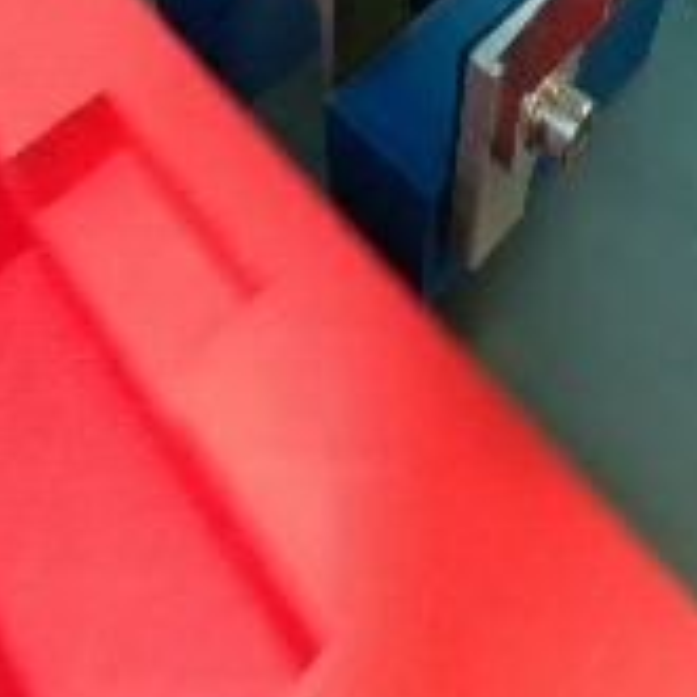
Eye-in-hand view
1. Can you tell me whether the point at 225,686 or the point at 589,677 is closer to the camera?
The point at 589,677.
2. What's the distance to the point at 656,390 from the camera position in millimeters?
141 millimeters.
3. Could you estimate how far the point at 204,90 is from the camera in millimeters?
104 millimeters.
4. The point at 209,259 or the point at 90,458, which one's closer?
The point at 209,259.
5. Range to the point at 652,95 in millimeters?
178 millimeters.
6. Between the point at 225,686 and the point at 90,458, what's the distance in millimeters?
43 millimeters.
